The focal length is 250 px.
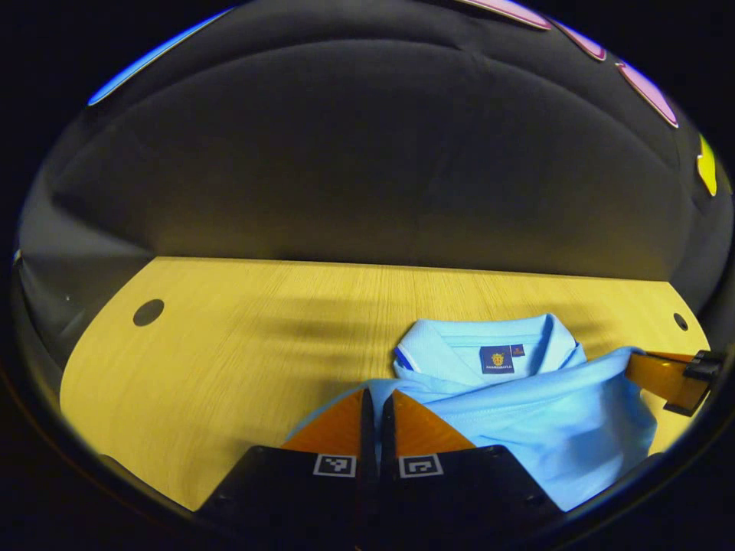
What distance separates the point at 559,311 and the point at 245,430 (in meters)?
0.320

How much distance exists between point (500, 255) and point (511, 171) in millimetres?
115

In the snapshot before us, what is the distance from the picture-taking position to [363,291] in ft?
0.801

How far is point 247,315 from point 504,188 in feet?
0.883

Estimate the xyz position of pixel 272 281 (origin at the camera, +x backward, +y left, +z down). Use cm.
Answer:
(-26.2, 10.7, 0.7)

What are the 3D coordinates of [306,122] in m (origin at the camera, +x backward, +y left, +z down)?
(-0.145, 0.047, -0.128)

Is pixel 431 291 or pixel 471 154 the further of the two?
pixel 431 291

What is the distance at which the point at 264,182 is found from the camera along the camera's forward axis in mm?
193

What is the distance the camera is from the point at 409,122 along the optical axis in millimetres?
139

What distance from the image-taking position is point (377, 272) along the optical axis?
0.882 ft

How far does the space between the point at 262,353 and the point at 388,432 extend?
139mm

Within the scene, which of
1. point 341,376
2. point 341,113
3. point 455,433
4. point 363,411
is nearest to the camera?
point 455,433

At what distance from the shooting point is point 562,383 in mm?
125

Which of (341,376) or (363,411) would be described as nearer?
(363,411)

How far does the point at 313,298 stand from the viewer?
0.238 m

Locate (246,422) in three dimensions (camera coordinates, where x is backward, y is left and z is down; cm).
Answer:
(-13.2, 9.0, 12.1)

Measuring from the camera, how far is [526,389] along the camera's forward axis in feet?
0.428

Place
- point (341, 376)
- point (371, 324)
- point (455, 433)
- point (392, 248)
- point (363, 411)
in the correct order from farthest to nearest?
point (392, 248) > point (371, 324) > point (341, 376) > point (363, 411) > point (455, 433)

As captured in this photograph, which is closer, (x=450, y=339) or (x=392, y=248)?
(x=450, y=339)

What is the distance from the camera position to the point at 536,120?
113 millimetres

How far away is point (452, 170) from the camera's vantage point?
0.168 metres

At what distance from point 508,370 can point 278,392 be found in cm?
18.5

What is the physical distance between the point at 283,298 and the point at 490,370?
0.677ft
